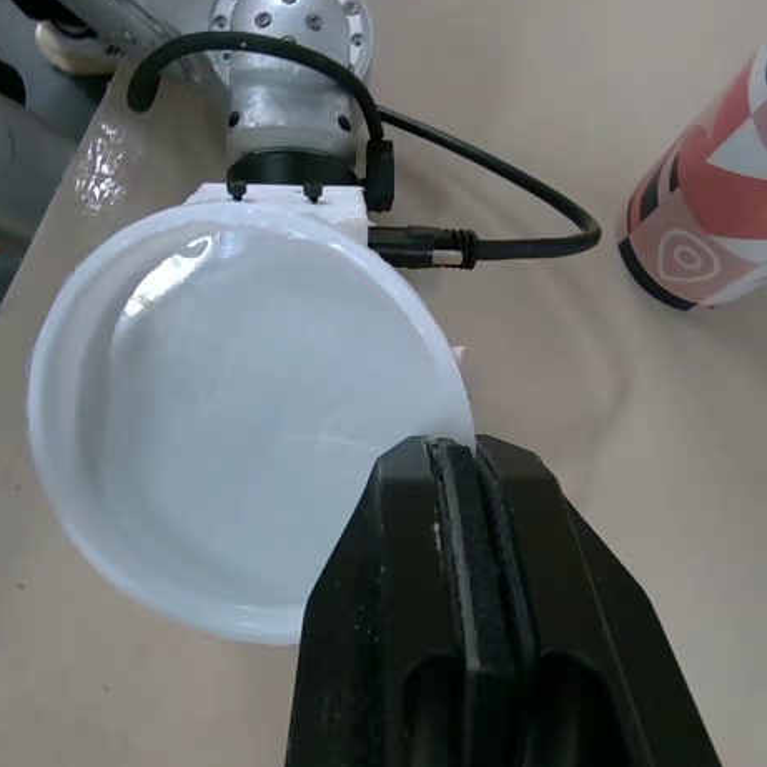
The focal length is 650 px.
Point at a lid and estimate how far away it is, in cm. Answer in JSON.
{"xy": [245, 440], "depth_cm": 11.8}
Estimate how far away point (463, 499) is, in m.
0.07
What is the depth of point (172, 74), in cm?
26.5
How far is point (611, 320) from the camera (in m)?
0.28
